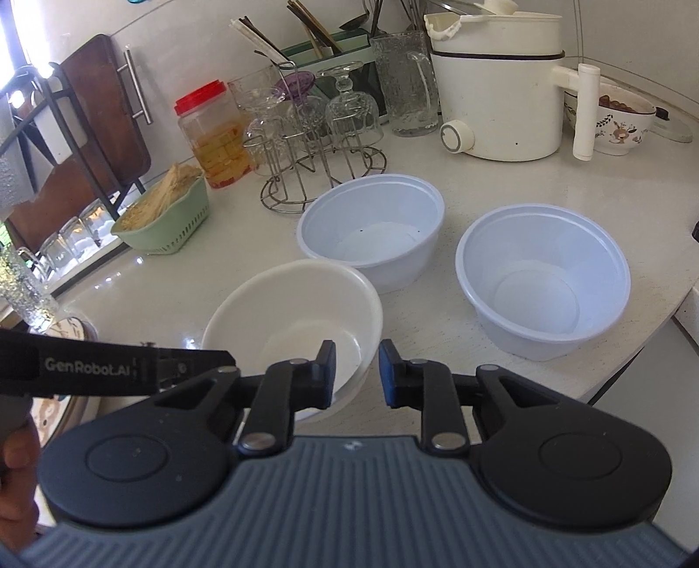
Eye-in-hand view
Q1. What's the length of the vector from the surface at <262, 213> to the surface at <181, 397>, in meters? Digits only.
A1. 0.34

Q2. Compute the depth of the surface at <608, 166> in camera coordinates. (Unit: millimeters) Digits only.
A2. 293

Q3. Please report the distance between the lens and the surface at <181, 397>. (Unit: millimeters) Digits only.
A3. 71

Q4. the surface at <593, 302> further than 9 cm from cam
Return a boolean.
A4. True

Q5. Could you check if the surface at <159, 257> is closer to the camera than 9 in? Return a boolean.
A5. False

